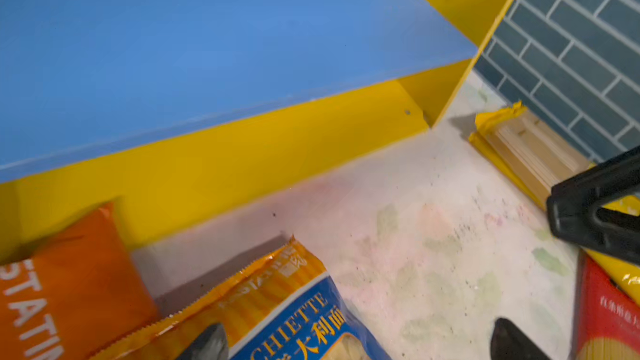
Distance from the claw tips to the orange bag seen at (13,323) is estimated at 9.6 inches.
